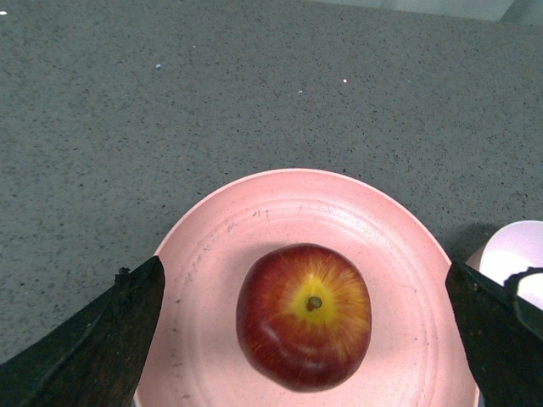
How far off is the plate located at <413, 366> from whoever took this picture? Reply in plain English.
The depth of the plate located at <413, 366> is 231 millimetres.

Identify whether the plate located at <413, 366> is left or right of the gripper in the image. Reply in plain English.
From the hand's current position, the plate located at <413, 366> is to the right.

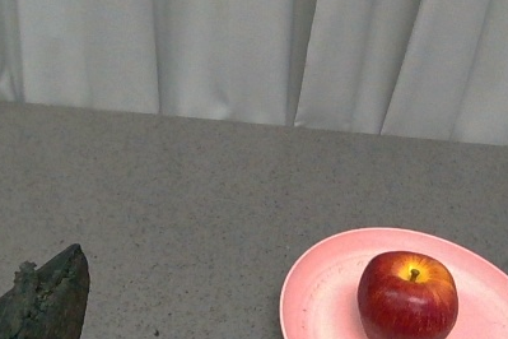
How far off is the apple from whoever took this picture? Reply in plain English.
The depth of the apple is 384 millimetres.

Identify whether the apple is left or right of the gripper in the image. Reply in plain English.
From the hand's current position, the apple is to the right.

